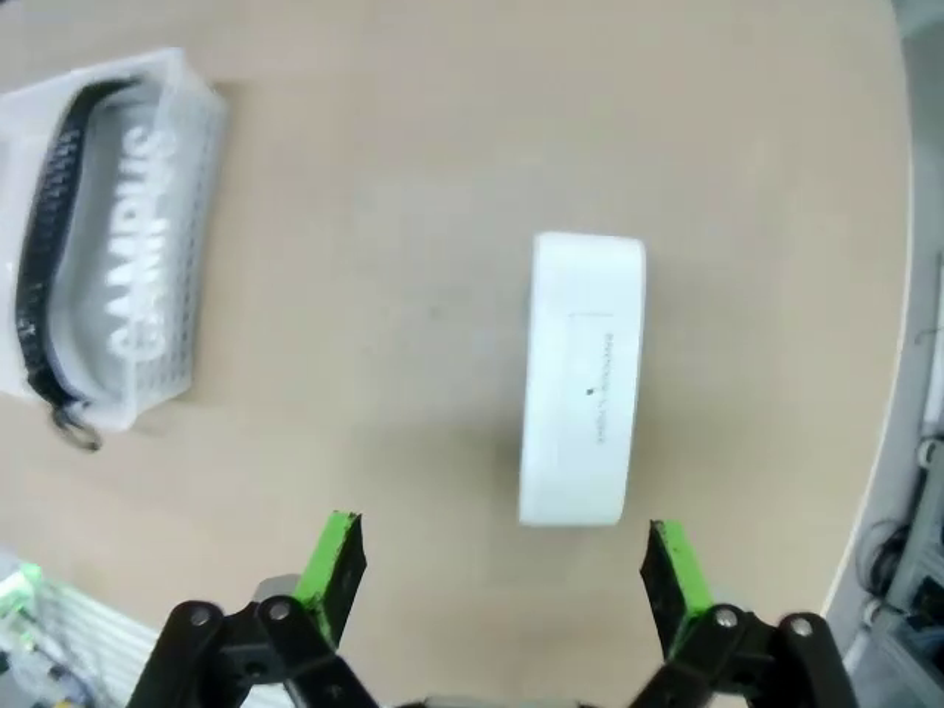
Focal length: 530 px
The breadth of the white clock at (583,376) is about 5.1 cm.
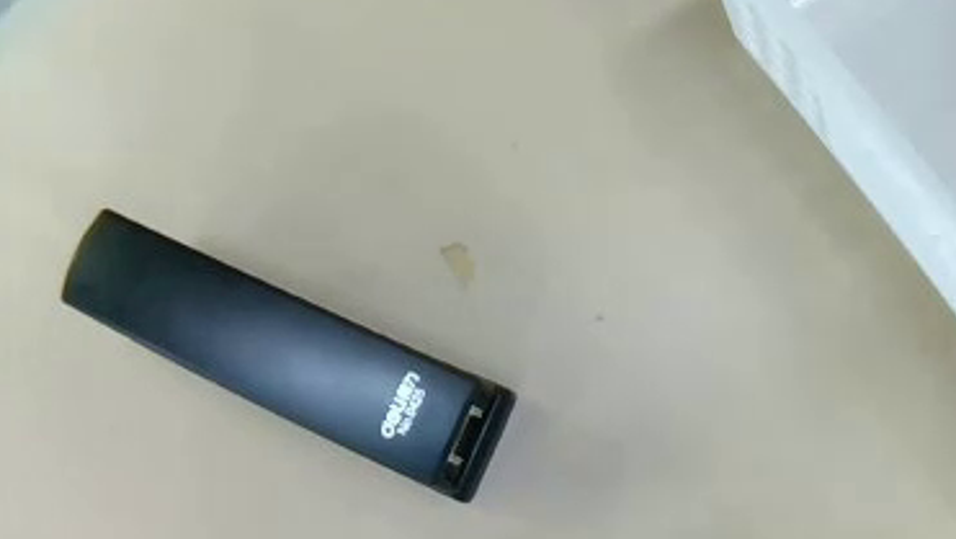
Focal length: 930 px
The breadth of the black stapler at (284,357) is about 2.8 cm.
